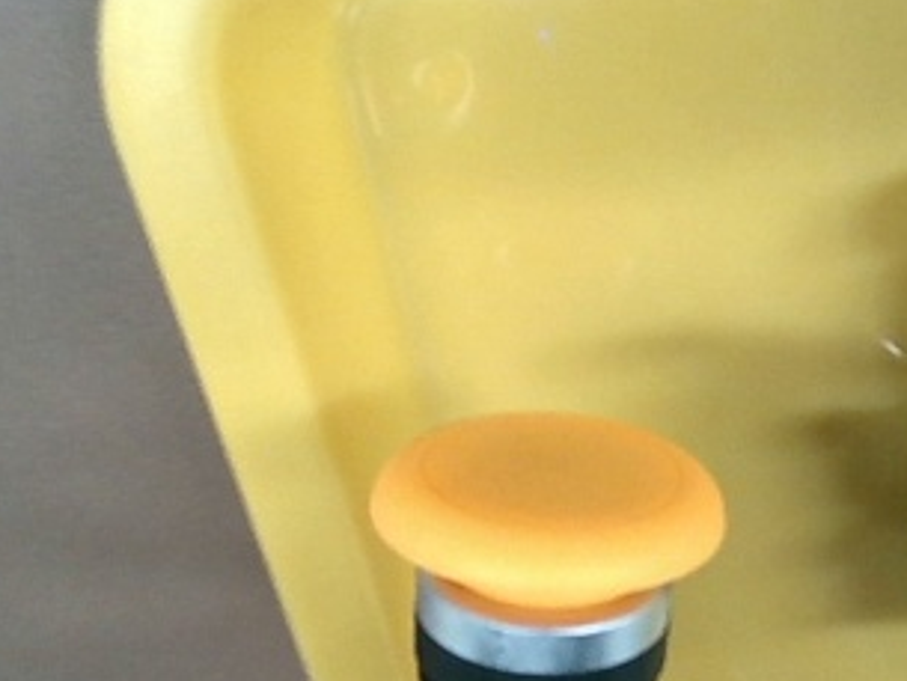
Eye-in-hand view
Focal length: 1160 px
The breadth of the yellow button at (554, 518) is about 3.9 centimetres.
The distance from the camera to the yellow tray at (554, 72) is 17.1 centimetres.
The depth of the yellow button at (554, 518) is 12.3 centimetres.
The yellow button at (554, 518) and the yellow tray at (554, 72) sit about 8.1 centimetres from each other.
